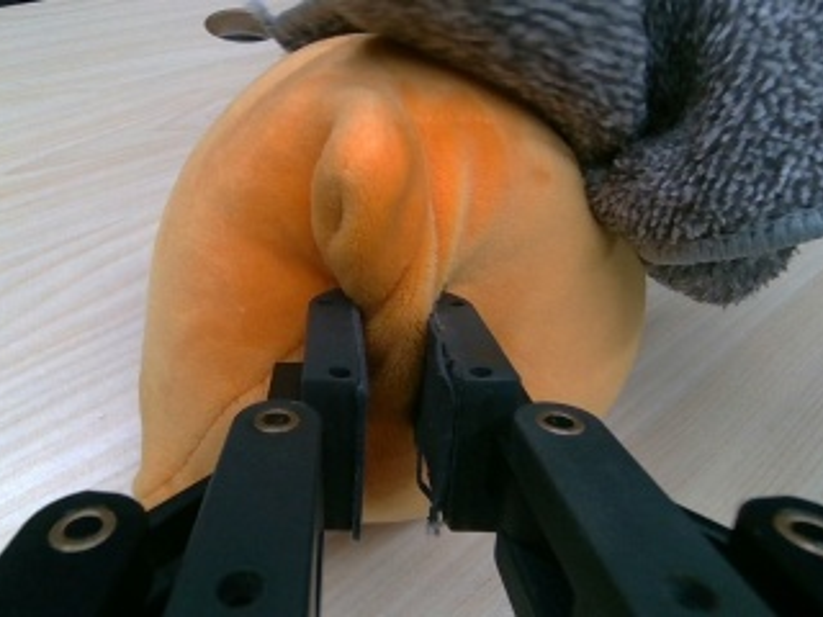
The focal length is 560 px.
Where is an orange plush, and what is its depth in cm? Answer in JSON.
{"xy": [379, 183], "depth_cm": 8.8}
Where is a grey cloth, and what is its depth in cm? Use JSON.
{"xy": [708, 96], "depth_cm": 11.0}
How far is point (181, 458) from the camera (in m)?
0.120
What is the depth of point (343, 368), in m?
0.080
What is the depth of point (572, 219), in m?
0.117
